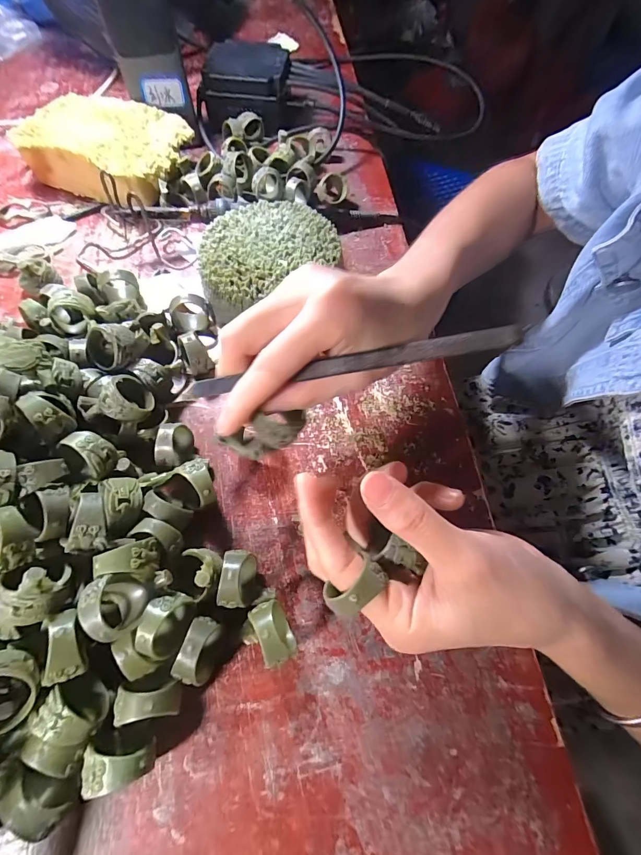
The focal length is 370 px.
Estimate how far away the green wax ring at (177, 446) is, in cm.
22.8
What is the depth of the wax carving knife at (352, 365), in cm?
17.8
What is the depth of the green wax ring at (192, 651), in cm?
18.0
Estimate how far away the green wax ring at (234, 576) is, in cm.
19.5
